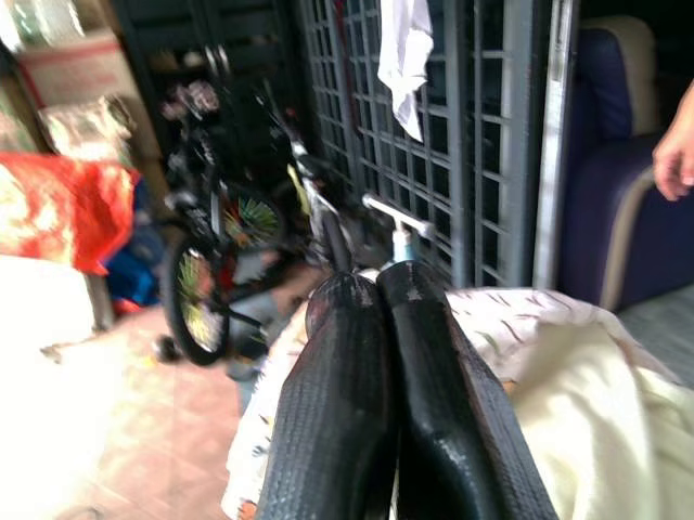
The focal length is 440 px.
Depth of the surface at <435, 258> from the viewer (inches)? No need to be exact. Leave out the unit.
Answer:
54
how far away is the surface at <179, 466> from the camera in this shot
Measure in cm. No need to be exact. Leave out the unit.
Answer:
111
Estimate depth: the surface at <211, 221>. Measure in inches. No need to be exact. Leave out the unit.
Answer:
58
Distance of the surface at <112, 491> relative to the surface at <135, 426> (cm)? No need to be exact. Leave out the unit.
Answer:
19
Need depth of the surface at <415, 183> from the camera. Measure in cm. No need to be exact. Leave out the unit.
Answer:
136
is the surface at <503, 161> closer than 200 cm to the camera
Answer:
Yes
